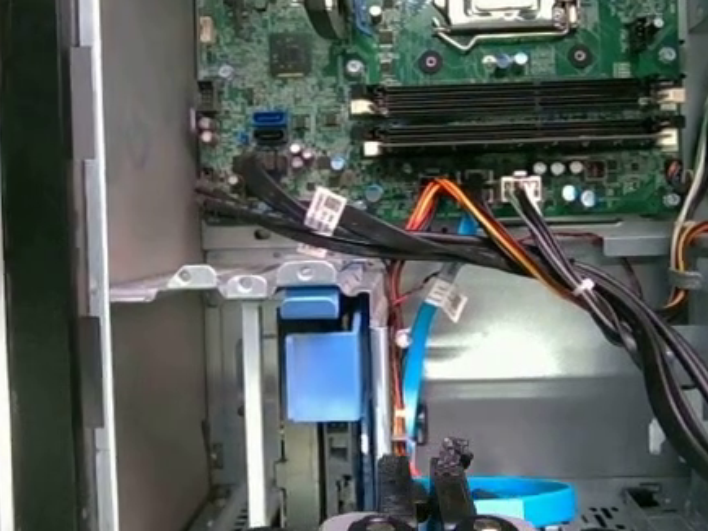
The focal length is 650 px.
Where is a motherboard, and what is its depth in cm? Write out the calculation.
Position in the image: (432, 2)
Opposite edges: (197, 26), (677, 26)
Span in the image = 677 − 197 = 480 px
Real span ≈ 24.4 cm
Depth = focal length × real span ÷ span in the image = 650 × 24.4 ÷ 480 = 33.0 cm
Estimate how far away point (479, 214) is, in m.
0.28
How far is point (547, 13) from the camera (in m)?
0.32
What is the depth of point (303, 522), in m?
0.20
